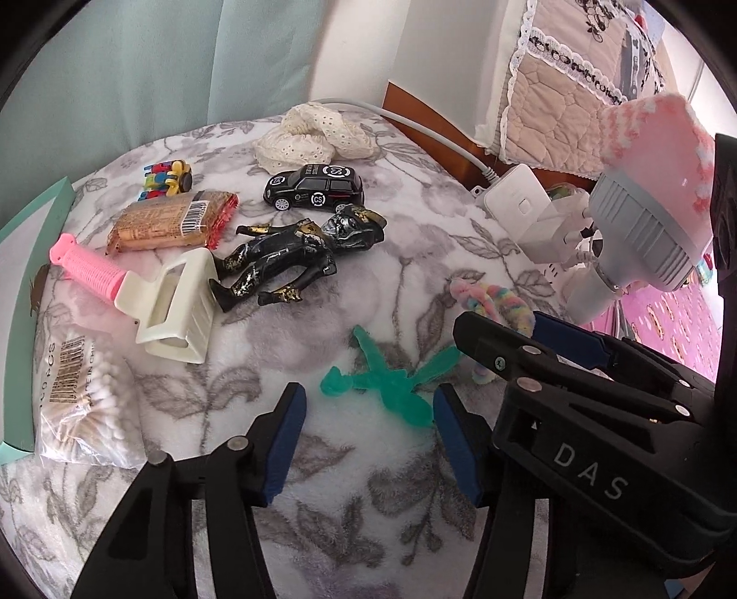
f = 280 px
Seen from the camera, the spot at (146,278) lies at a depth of 5.4 inches.
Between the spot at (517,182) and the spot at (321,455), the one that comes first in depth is the spot at (321,455).
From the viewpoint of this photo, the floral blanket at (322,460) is 4.2 inches away.
